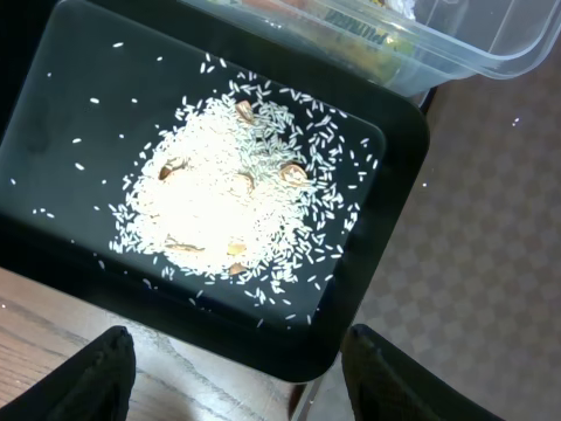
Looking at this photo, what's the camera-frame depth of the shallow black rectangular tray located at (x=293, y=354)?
26.0 cm
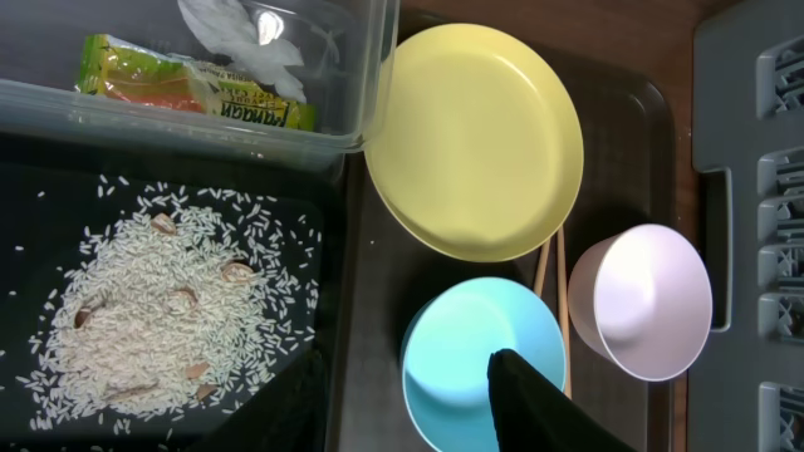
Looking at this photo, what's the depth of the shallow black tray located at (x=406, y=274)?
30.3 cm
